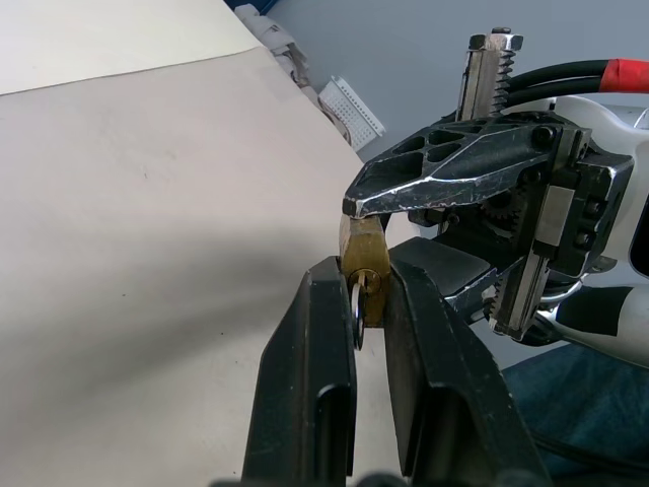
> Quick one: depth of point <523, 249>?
Roughly 13.1 centimetres
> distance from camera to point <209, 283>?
Roughly 26.8 centimetres
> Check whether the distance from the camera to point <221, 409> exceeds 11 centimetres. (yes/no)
Yes
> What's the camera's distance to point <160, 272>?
Roughly 24.2 centimetres
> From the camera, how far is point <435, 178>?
Roughly 9.2 centimetres
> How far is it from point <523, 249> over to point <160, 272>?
Roughly 20.0 centimetres
